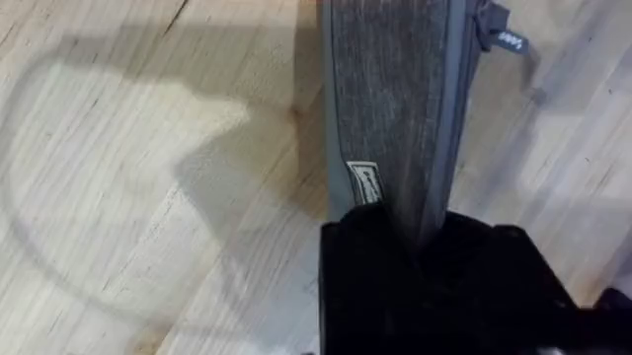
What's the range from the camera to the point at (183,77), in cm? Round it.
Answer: About 21cm.
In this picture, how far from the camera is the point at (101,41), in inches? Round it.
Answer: Somewhere near 8in.
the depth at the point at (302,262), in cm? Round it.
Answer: 25cm, roughly.
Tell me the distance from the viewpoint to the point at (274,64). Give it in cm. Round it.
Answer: The point at (274,64) sits about 22cm away.
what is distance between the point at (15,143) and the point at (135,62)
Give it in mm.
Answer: Somewhere around 76mm.
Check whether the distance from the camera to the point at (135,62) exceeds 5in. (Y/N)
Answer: Y
